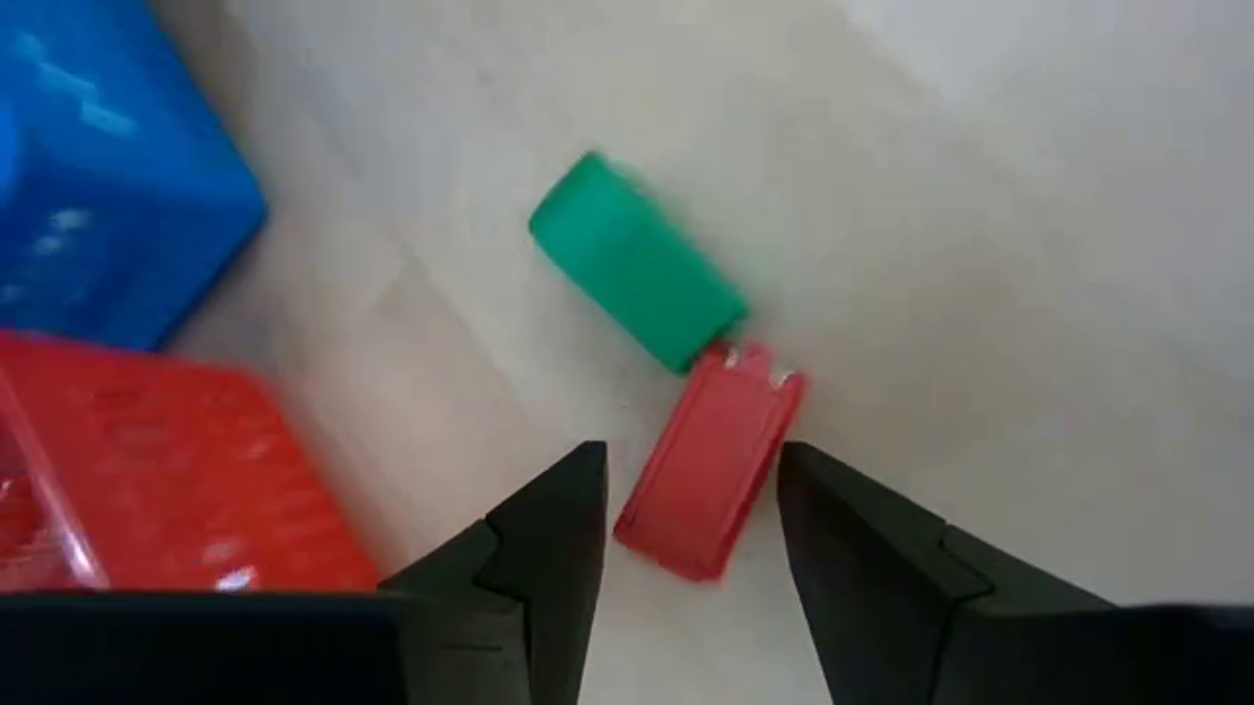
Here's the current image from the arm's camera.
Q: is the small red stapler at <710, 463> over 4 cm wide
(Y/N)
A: N
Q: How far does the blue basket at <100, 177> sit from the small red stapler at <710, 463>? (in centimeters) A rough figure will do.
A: 12 cm
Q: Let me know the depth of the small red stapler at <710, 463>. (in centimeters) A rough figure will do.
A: 10 cm
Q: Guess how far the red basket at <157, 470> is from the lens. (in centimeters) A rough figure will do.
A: 11 cm
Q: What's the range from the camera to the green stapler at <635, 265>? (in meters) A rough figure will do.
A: 0.10 m
